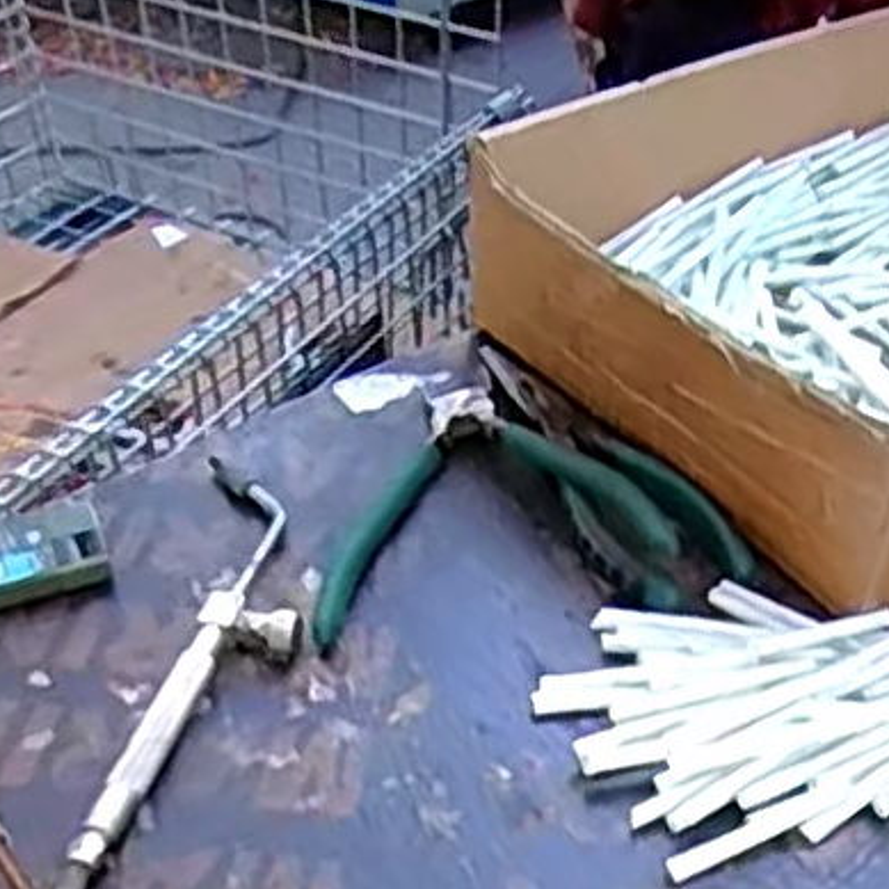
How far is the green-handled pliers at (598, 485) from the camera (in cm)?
51.6
